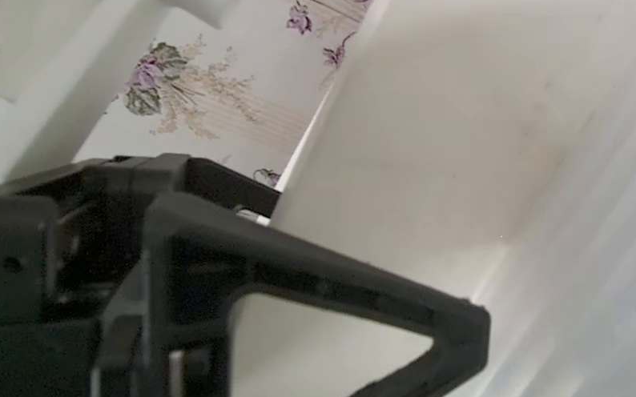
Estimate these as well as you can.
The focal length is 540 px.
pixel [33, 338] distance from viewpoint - 111 millimetres.
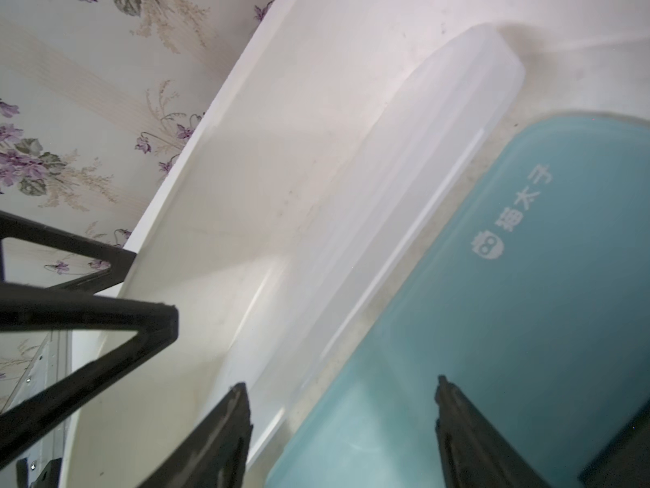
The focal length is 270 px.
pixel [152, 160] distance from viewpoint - 403 millimetres.
